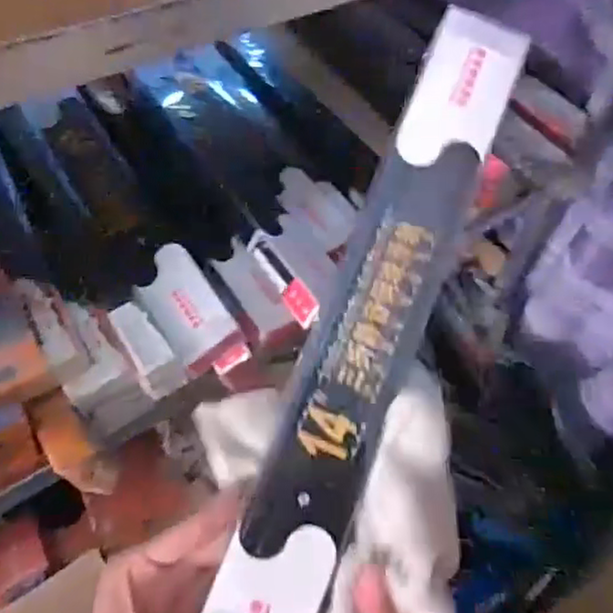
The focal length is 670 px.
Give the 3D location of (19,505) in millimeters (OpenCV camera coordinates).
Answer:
(-275, 186, 664)

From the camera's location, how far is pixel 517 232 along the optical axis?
2.853 feet

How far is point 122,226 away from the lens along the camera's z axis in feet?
1.65

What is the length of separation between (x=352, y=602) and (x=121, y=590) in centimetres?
10.4

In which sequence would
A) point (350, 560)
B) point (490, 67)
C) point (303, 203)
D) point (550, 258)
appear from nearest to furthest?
point (350, 560)
point (490, 67)
point (303, 203)
point (550, 258)

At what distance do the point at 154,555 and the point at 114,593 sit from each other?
2.2 cm

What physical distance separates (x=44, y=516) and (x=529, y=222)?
63.4 cm

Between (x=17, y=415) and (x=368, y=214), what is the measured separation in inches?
9.87

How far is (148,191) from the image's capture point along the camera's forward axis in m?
0.53

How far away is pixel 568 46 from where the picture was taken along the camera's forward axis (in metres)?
0.72

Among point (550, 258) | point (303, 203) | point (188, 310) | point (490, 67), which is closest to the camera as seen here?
point (490, 67)

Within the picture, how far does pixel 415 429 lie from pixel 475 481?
1.679ft

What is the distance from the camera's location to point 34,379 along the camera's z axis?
42.0 cm

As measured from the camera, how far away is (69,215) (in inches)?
19.39

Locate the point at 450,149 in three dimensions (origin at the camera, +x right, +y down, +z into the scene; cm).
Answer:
(7.3, -8.1, 33.4)

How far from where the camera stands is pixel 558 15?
2.307 feet

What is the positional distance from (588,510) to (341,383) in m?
0.63

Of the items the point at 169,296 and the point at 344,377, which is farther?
the point at 169,296

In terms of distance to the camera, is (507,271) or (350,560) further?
(507,271)

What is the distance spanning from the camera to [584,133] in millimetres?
650

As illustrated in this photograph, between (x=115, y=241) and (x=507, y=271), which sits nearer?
(x=115, y=241)

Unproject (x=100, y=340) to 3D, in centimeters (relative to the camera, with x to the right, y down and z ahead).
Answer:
(-14.3, 2.2, 47.0)

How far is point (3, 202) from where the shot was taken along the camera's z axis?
1.548 feet
